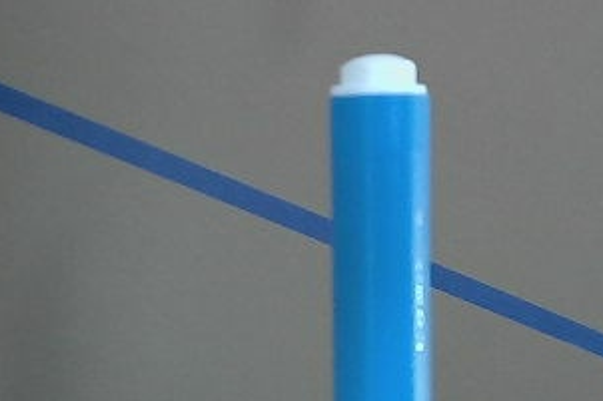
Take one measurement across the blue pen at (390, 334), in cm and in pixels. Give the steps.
True span ≈ 1.3 cm
Opposite edges: (334, 335), (427, 334)
Apparent span = sqrt((427 - 334)^2 + (335 - 334)^2) = 93 px
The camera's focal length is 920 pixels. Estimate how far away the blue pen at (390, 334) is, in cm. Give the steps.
Depth = focal length * true span / apparent span = 920 * 1.3 / 93 = 12.9 cm
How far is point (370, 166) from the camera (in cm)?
13.0
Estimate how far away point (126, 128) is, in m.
0.354
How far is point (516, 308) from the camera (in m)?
0.414
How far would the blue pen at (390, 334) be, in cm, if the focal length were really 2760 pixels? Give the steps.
Depth = focal length * true span / apparent span = 2760 * 1.3 / 93 = 38.6 cm
